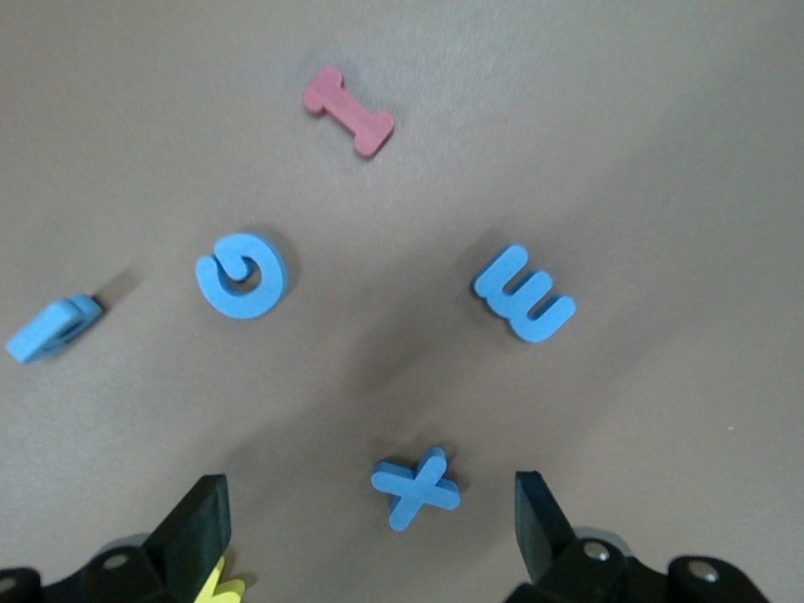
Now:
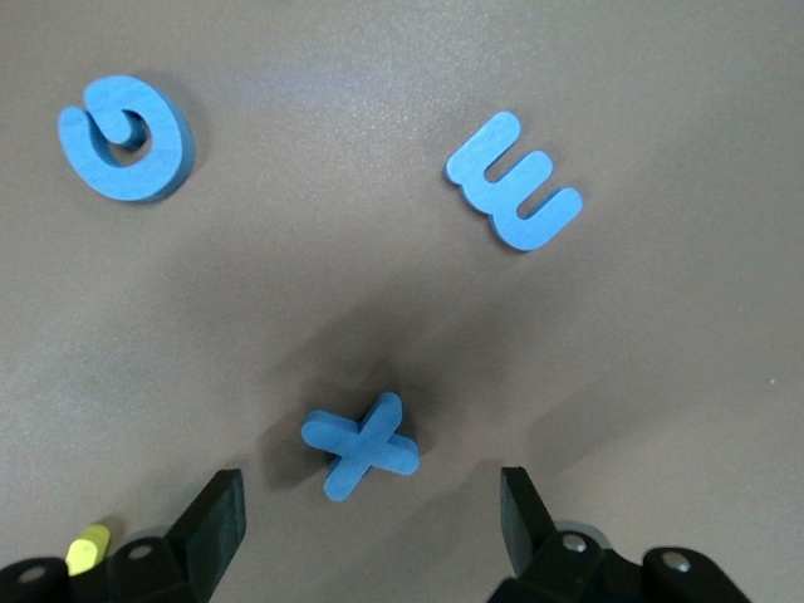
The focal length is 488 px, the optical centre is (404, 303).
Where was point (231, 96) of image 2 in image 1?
[315, 240]
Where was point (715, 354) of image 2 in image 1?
[687, 411]
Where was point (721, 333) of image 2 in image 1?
[691, 394]
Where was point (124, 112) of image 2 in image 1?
[243, 258]
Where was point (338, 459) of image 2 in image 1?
[398, 499]
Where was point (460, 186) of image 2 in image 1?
[485, 299]
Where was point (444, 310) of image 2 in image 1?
[475, 386]
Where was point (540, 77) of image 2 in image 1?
[541, 215]
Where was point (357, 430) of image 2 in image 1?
[413, 477]
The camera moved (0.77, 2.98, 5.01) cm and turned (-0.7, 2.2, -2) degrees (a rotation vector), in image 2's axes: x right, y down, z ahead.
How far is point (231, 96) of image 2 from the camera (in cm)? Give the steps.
In image 1: (315, 240)
Lens distortion: small
Corrected for the turn = (315, 240) rotated by (0.7, -2.2, 2) degrees = (298, 230)
Disparity in y = 230 - 96 = 134 px
Pixels from centre = 230 - 303 = -73 px
Depth = (focal length · move down - pixels from centre · move ahead) / disparity = (488 · 2.98 - (-73) · 5.01) / 134 = (1454.24 - (-365.73)) / 134 = 1819.97 / 134 = 13.6 cm
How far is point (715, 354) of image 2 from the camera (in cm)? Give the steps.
In image 1: (687, 411)
Lens distortion: small
Corrected for the turn = (687, 411) rotated by (0.7, -2.2, 2) degrees = (658, 412)
Disparity in y = 412 - 354 = 58 px
Pixels from centre = 412 - 303 = 109 px
Depth = (focal length · move down - pixels from centre · move ahead) / disparity = (488 · 2.98 - 109 · 5.01) / 58 = (1454.24 - 546.09) / 58 = 908.15 / 58 = 15.7 cm
